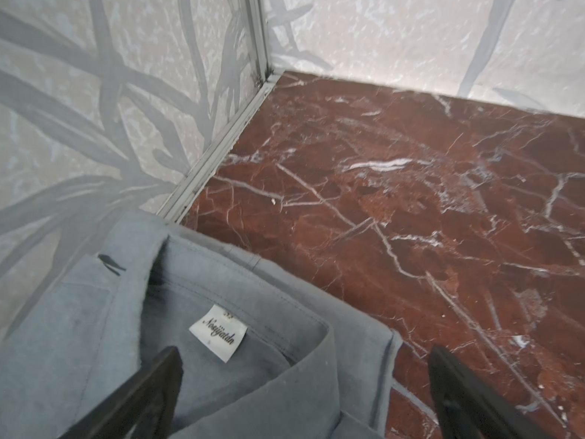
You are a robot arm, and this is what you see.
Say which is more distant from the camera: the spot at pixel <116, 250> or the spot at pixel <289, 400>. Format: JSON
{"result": "spot at pixel <116, 250>"}
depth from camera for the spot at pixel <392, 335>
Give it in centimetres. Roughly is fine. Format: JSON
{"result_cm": 19}
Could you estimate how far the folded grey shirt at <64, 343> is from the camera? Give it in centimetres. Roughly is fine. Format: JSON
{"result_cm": 18}
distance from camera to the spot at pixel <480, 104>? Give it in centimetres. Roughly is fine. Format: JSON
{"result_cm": 40}
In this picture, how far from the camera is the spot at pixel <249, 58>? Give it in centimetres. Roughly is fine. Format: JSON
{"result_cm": 51}
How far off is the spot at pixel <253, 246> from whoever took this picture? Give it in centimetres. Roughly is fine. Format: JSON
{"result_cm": 29}
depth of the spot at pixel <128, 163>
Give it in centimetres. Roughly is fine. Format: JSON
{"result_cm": 33}
